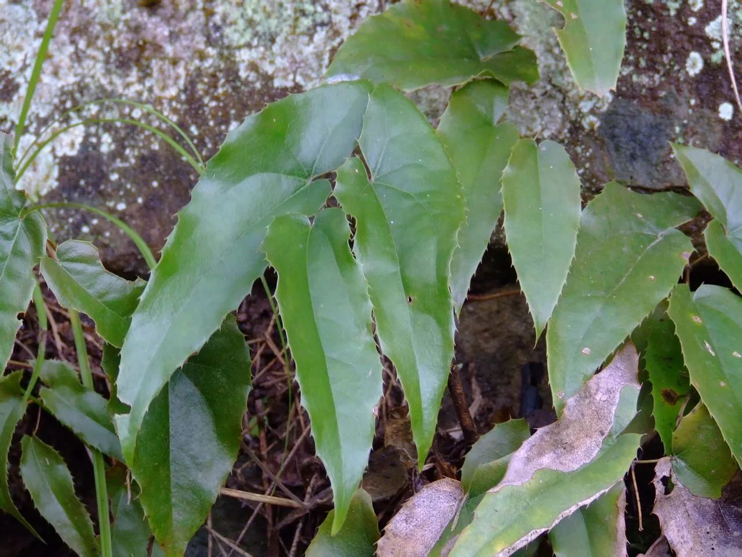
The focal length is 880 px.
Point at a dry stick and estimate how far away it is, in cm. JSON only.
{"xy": [260, 498], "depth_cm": 29.2}
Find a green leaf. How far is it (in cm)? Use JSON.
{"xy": [233, 231], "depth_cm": 22.7}
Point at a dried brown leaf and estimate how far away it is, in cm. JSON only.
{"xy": [577, 424], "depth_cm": 24.3}
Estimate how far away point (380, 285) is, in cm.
22.5
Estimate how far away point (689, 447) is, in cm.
25.1
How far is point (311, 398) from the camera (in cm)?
21.0
